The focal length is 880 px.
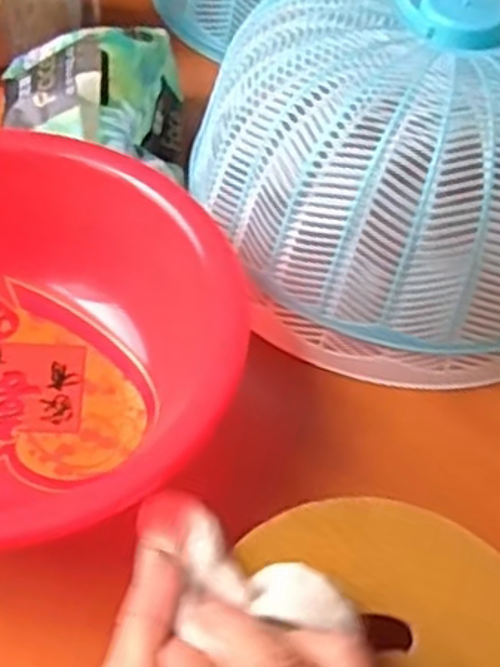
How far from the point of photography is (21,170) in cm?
42.2

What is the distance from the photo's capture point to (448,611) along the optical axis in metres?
0.351

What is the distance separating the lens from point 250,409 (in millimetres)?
448

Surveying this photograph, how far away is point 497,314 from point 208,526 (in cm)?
19.2

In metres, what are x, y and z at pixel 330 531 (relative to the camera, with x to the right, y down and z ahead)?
(0.032, 0.080, 0.353)

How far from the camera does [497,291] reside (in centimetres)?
43.7

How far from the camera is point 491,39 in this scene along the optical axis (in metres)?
0.455

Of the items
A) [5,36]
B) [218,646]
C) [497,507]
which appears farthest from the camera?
[5,36]

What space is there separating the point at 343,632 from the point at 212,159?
26.9cm

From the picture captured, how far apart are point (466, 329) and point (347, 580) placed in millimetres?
154

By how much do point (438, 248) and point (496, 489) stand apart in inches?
4.63

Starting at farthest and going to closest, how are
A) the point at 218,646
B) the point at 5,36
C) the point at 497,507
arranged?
the point at 5,36
the point at 497,507
the point at 218,646

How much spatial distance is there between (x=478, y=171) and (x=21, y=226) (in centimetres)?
21.3

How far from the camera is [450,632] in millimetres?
348

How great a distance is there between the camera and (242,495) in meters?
0.415

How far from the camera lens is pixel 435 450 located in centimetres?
44.5

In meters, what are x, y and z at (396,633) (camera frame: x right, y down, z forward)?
(0.059, 0.120, 0.348)

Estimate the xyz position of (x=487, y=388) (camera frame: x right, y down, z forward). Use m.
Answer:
(0.121, 0.030, 0.470)

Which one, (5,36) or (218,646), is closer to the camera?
(218,646)

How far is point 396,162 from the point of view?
416 mm

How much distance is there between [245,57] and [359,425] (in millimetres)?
196

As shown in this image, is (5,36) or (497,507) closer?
(497,507)

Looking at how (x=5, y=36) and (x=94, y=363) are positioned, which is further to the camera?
(x=5, y=36)
